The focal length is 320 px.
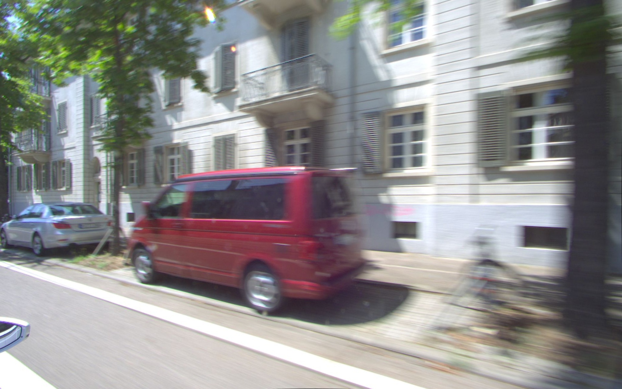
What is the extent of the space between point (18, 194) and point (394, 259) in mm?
28421

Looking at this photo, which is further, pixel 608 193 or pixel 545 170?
pixel 545 170

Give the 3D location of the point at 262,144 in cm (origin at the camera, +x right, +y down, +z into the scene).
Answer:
(-173, -191, 1131)

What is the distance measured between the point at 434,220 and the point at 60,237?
983cm

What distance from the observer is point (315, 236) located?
397cm

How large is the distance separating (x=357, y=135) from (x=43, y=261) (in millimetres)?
9110

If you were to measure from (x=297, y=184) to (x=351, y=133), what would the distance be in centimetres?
553

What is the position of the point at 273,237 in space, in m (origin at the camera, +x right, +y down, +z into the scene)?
(-0.50, 0.47, 4.20)

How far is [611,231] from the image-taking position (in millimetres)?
3088

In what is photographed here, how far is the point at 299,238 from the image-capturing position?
401 centimetres

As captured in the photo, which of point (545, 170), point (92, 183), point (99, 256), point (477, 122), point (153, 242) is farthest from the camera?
point (92, 183)

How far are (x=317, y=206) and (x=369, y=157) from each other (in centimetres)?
537

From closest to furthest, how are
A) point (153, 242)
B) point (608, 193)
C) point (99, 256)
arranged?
point (608, 193) < point (153, 242) < point (99, 256)

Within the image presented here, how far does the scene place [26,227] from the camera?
9422mm

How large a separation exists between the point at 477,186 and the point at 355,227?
4297 mm

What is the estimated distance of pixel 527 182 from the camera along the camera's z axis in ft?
22.9

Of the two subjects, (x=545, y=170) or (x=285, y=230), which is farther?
(x=545, y=170)

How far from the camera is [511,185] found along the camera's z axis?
7121 mm

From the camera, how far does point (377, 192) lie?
29.6 ft

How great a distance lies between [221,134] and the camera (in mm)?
12426

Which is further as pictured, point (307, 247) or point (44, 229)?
point (44, 229)

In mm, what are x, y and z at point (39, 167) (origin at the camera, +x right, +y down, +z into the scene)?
(-18264, -2154, 21384)

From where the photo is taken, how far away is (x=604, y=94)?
3.15m
